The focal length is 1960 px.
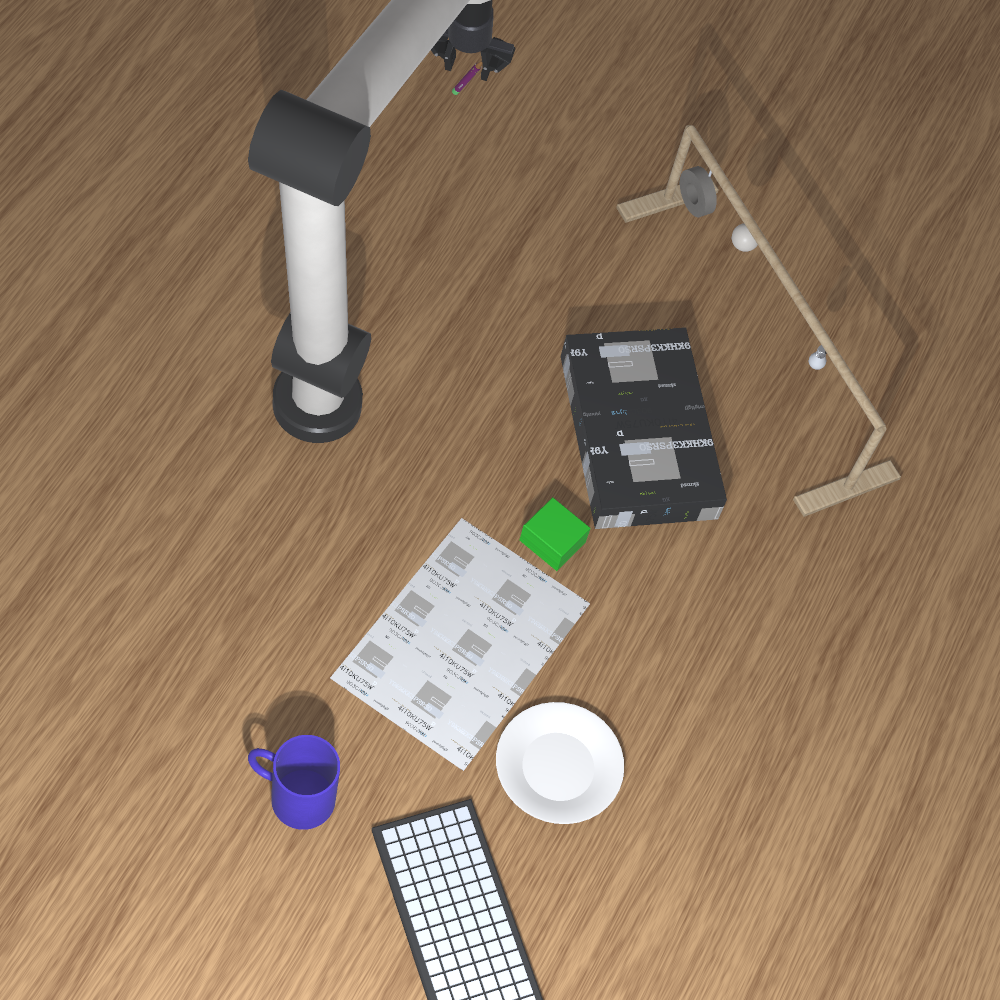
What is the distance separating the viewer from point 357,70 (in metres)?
2.173

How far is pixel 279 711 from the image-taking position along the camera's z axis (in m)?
2.483

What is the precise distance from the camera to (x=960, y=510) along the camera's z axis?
275.5 centimetres

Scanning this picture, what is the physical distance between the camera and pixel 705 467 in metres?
2.670

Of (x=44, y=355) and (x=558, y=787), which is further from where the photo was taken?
(x=44, y=355)

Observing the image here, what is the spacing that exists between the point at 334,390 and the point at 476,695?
43.8 centimetres

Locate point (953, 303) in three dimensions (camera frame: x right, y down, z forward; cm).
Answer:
(67.8, -29.4, 293.2)

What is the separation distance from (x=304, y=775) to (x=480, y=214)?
920 mm

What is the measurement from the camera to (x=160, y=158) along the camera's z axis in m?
2.882

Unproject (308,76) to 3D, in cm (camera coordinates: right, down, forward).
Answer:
(-29.2, -64.6, 299.2)

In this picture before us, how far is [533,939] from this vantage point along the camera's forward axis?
237.9cm

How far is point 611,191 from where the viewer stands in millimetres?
2956

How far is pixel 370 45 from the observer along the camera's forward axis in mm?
2211

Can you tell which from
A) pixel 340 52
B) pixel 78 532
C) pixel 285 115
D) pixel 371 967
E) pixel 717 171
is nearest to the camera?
pixel 285 115

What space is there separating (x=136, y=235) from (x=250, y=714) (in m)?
0.759

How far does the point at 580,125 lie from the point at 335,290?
2.583ft
